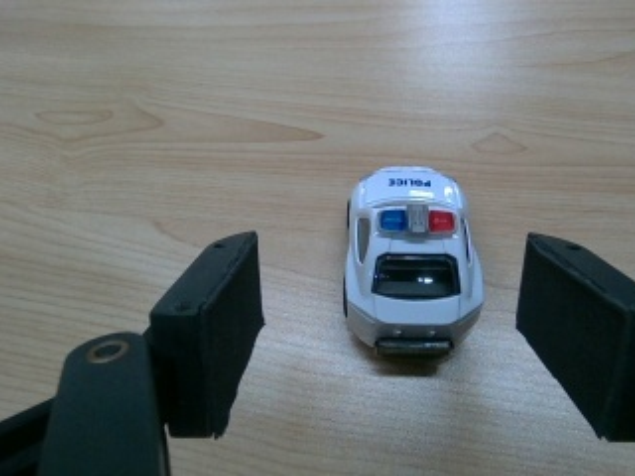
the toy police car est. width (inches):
1.5
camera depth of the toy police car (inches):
4.7
